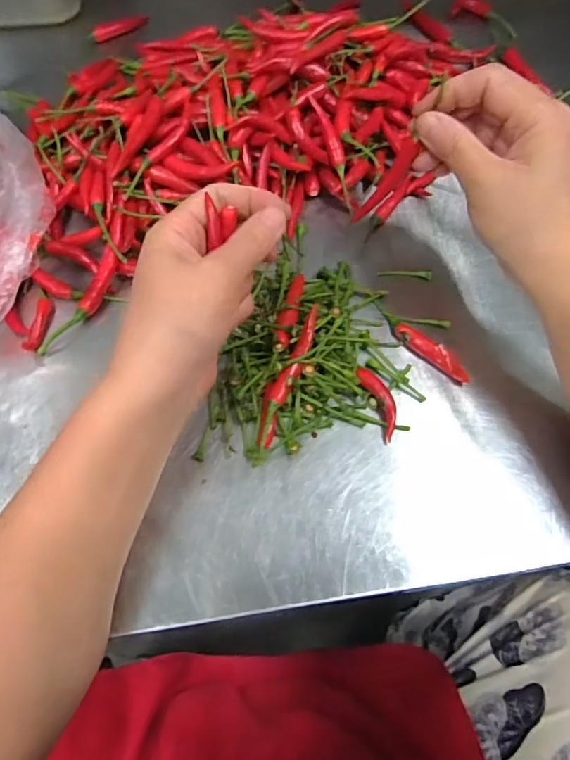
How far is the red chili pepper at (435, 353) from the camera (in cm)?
35.0
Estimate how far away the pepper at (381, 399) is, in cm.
33.1
